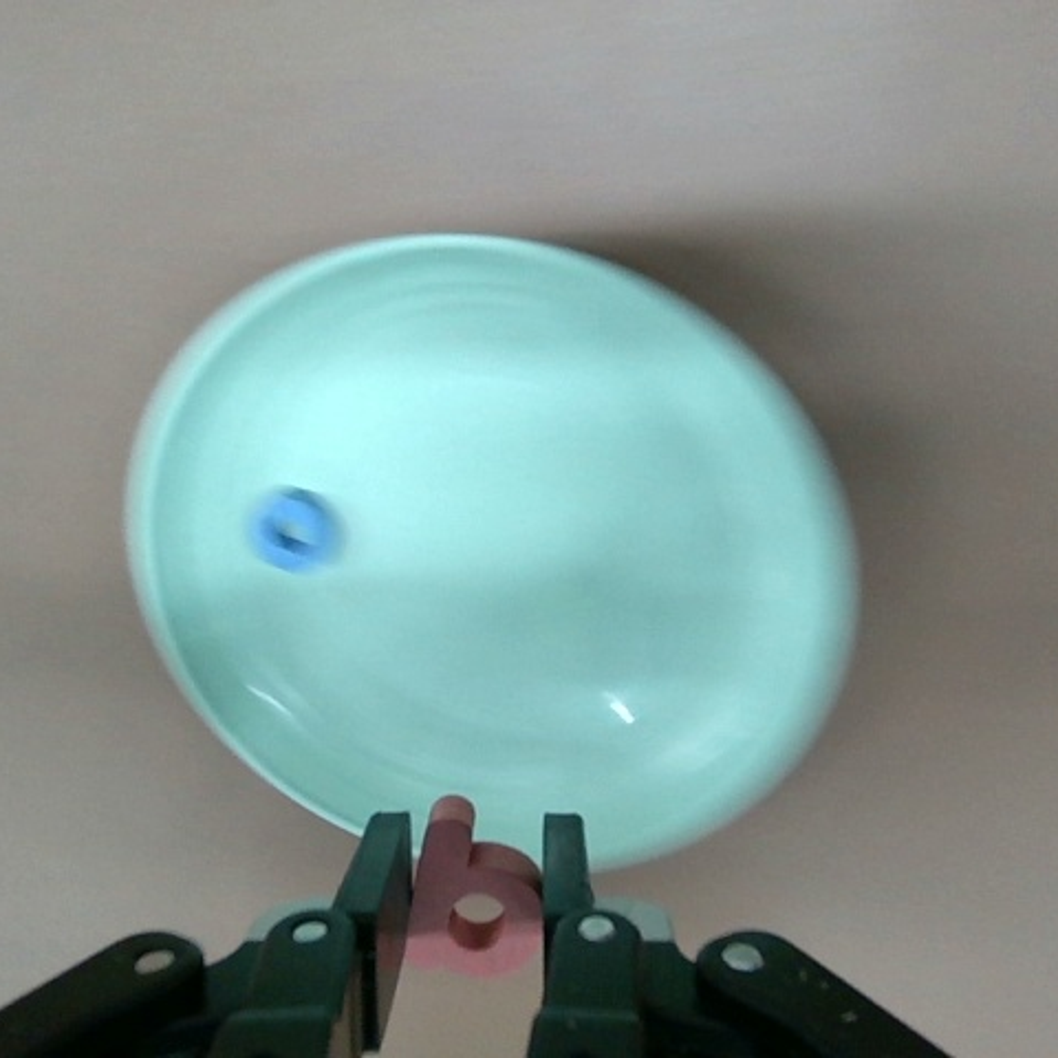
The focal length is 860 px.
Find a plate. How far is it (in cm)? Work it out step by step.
Position in the image: (488, 530)
Edges: (129, 491), (853, 596)
Apparent span = √((853 − 129)² + (596 − 491)²) = 732 px
Actual span ≈ 21.2 cm
Depth = focal length × actual span ÷ apparent span = 860 × 21.2 ÷ 732 = 24.9 cm
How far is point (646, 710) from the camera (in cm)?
26.9
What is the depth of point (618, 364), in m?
0.224
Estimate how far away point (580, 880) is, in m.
0.133
